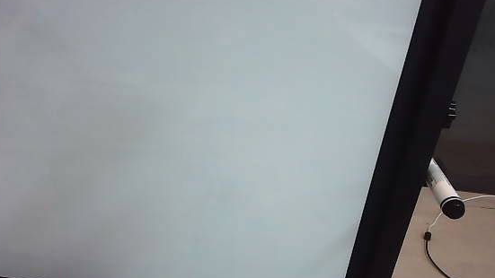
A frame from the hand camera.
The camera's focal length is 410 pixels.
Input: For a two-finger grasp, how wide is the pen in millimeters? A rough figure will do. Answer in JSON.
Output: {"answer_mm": 16}
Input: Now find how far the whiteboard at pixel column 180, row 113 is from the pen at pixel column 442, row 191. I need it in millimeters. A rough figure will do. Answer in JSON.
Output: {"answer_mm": 212}
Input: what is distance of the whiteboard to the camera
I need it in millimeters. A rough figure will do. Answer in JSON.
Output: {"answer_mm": 329}
